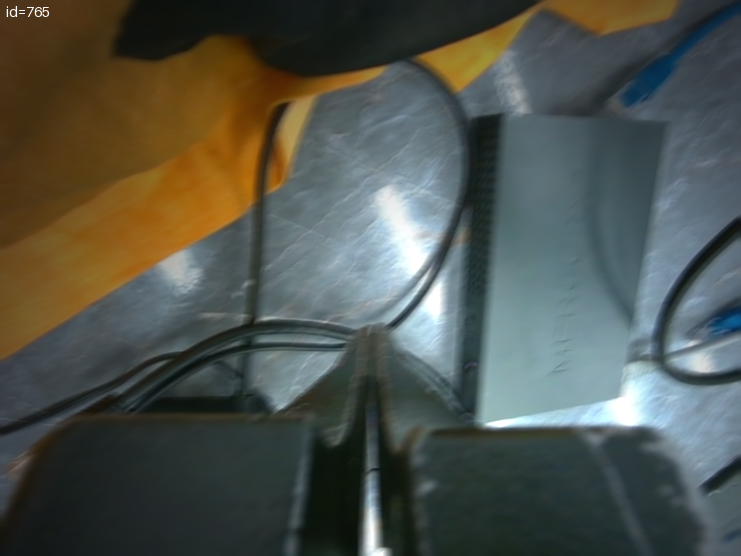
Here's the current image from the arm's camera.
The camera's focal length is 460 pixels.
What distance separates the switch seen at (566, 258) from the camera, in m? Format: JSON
{"answer_m": 0.233}
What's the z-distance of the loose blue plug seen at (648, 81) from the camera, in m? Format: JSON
{"answer_m": 0.232}
